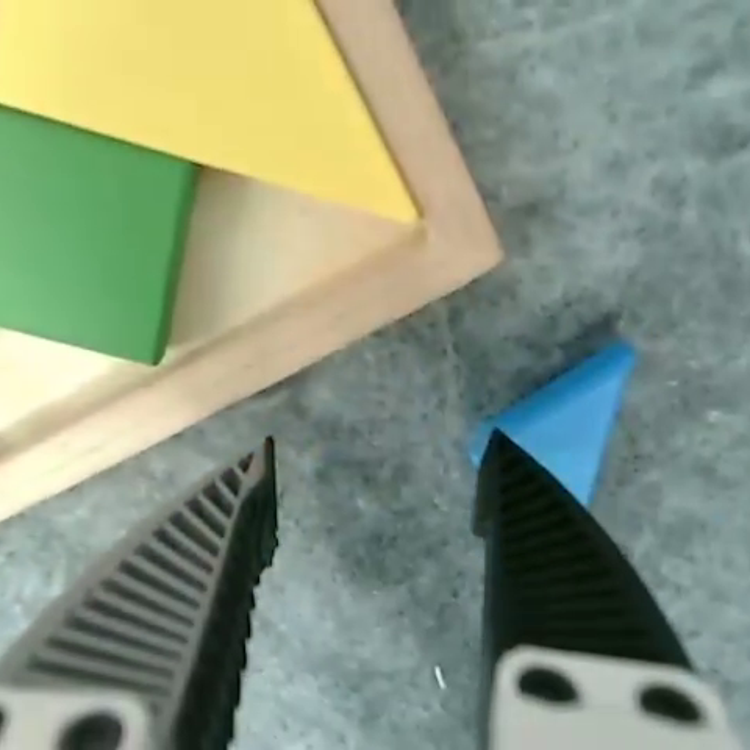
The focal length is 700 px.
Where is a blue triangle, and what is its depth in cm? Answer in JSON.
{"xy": [563, 422], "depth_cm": 13.1}
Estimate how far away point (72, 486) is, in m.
0.138
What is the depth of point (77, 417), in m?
0.136
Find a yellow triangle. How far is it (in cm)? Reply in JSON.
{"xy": [238, 86], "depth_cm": 10.9}
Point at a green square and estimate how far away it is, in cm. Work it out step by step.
Pixel: (71, 217)
Edges: (38, 335), (88, 133)
Apparent span = sqrt((88 - 38)^2 + (335 - 133)^2) = 208 px
Physical span ≈ 3.5 cm
Depth = focal length * physical span / apparent span = 700 * 3.5 / 208 = 11.8 cm
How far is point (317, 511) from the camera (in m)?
0.149
